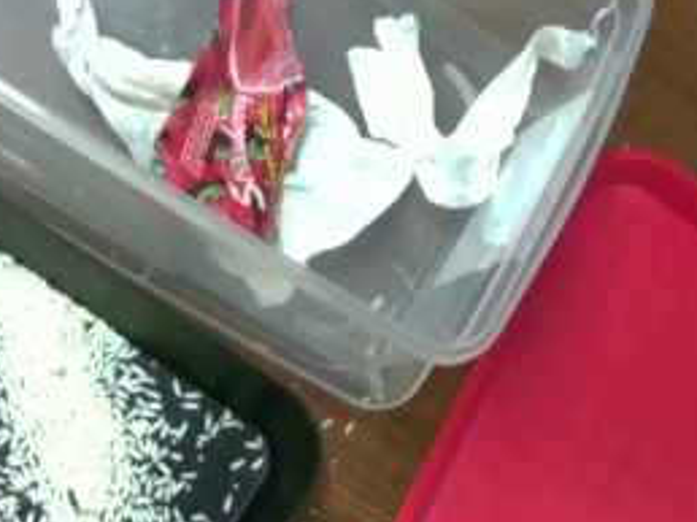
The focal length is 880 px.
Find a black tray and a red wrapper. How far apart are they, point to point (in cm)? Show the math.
Black tray: pixel (193, 398), depth ≈ 33.6 cm
Red wrapper: pixel (236, 85), depth ≈ 34.9 cm
Offset across the image ≈ 12.4 cm
Depth offset = 34.9 - 33.6 = 1.3 cm
Distance = √(offset across the image² + depth offset²) = √(12.4² + 1.3²) = 12.5 cm
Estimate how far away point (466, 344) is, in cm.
27.4
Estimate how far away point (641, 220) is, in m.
0.436
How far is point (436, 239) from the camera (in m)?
0.385
